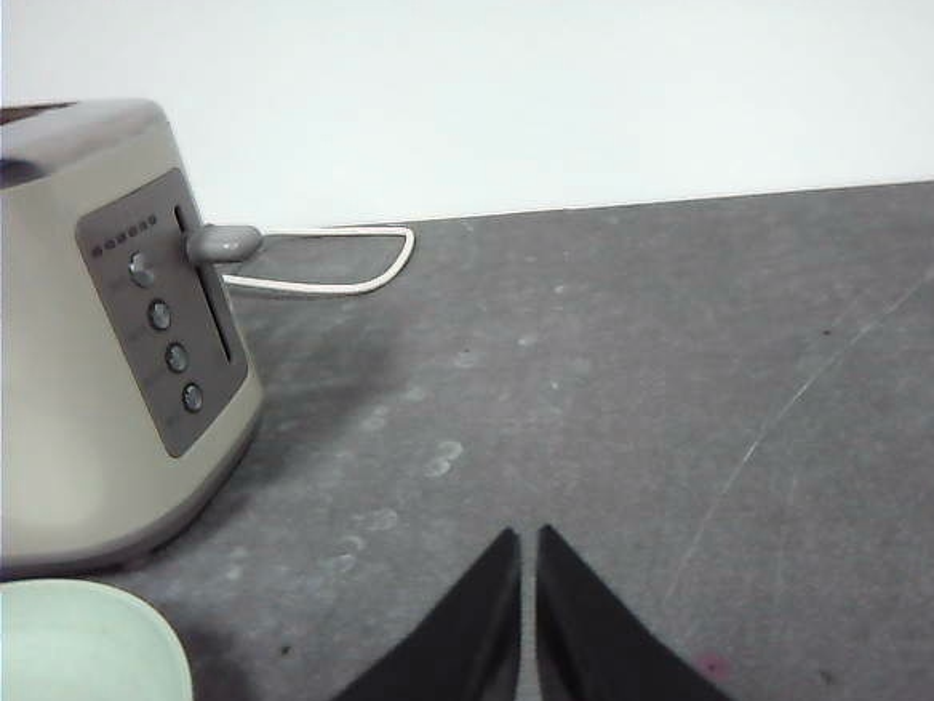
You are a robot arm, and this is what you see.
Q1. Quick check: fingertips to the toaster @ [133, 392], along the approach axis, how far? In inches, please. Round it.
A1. approx. 7 inches

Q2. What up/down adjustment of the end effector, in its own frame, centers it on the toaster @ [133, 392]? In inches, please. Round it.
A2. 2 inches down

